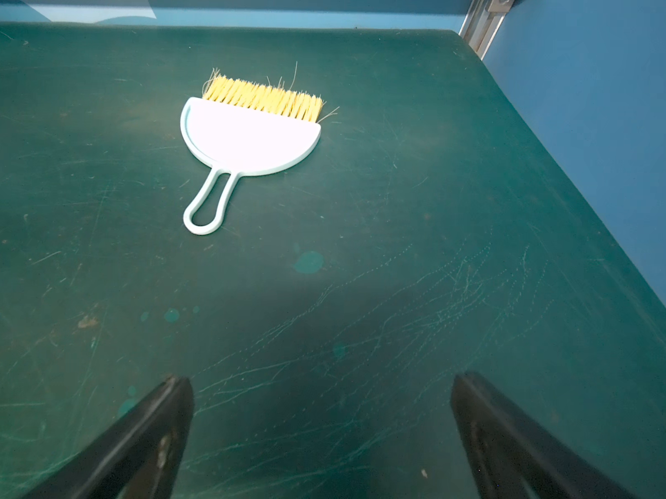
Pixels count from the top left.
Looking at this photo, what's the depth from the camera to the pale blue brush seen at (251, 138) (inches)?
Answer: Approx. 9.3 in.
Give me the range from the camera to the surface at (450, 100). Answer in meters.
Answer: Approx. 0.312 m.
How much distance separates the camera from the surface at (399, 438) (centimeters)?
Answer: Approx. 15.0 cm.
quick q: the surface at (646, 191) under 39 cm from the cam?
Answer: Yes.
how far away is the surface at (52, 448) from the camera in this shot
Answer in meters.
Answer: Approx. 0.126 m.
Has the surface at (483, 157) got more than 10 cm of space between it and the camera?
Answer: Yes.
